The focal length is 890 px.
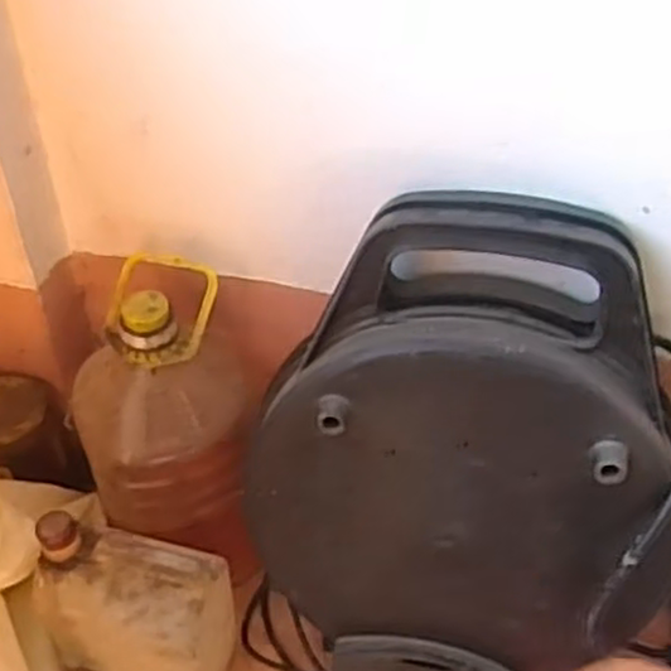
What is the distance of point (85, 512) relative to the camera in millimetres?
838

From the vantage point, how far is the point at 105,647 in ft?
2.448

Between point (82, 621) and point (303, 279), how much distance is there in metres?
0.348

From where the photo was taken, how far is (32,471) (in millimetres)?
898

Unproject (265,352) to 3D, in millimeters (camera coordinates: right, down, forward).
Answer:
(-68, 16, 856)

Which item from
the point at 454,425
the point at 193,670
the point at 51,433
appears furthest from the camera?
the point at 51,433

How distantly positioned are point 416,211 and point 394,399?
0.454ft

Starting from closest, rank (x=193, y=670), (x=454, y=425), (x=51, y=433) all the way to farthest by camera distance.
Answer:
(x=454, y=425) < (x=193, y=670) < (x=51, y=433)

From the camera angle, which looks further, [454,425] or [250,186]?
[250,186]

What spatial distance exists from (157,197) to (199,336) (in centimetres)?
13.4

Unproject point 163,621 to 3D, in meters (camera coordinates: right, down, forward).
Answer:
(-0.137, 0.227, 0.696)

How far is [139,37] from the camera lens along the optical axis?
66.2 centimetres

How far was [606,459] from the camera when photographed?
0.637 meters

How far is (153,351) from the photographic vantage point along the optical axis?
736 mm

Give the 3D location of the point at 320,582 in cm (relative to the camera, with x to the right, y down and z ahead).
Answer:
(-1.3, 21.4, 77.1)

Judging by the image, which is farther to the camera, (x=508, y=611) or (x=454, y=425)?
(x=508, y=611)

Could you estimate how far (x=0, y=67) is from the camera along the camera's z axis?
668 mm

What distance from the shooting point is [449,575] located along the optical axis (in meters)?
0.733

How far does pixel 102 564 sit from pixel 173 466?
4.54 inches

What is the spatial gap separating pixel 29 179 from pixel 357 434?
1.144 ft

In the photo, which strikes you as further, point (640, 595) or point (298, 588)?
point (298, 588)

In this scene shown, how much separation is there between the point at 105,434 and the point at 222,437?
0.334 ft

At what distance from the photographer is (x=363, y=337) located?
0.677 m
